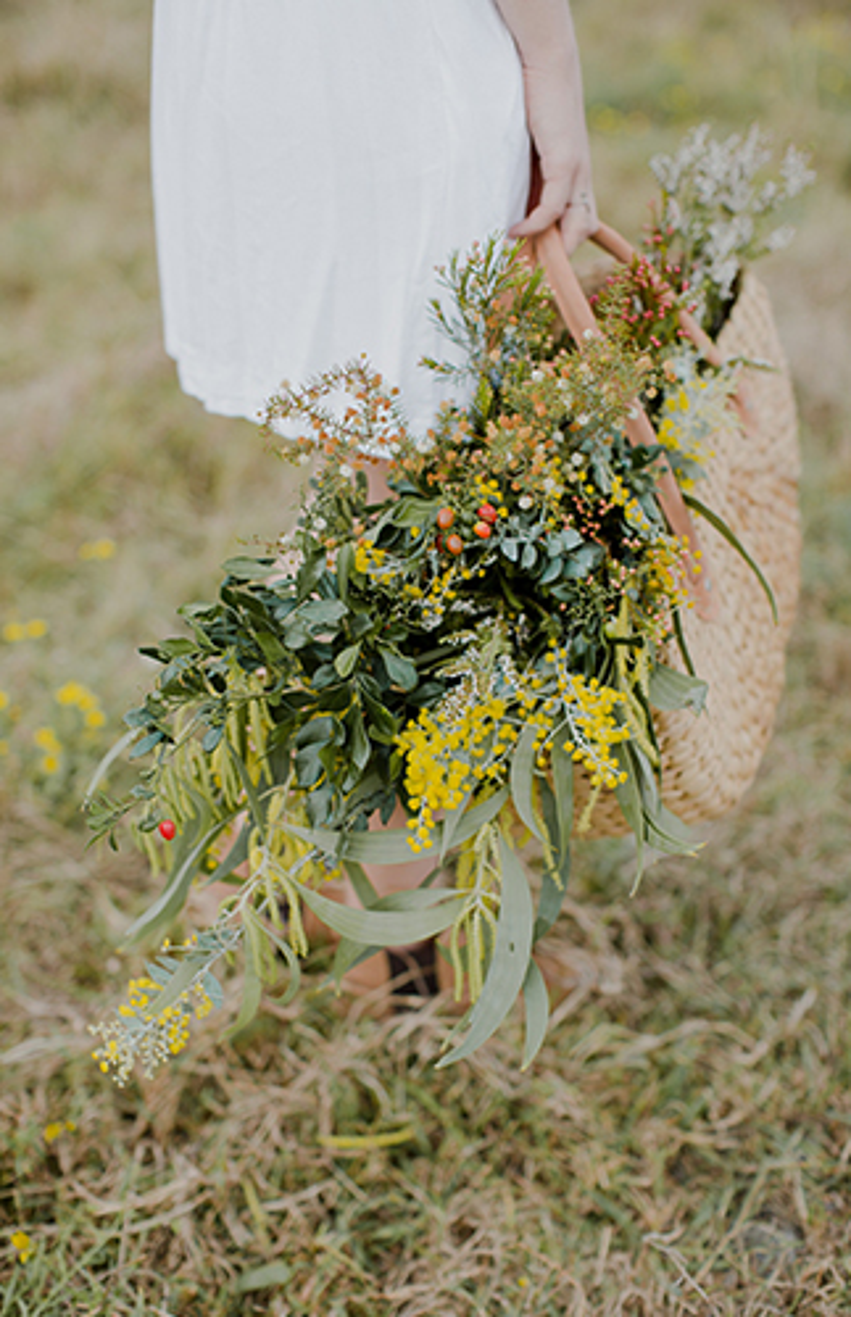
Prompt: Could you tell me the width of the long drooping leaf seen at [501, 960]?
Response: 2.1 centimetres

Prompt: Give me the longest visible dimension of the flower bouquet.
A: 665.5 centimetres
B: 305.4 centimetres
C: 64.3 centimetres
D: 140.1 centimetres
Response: C

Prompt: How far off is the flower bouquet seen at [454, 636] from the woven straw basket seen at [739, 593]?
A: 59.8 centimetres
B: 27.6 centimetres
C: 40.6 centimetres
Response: B

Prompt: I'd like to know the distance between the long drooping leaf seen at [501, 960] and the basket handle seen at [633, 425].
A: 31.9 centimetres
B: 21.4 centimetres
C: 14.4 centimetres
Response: A

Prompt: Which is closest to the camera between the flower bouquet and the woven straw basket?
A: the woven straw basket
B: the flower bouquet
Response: B

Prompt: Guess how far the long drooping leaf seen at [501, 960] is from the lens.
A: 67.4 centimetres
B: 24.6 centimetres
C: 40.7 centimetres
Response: A

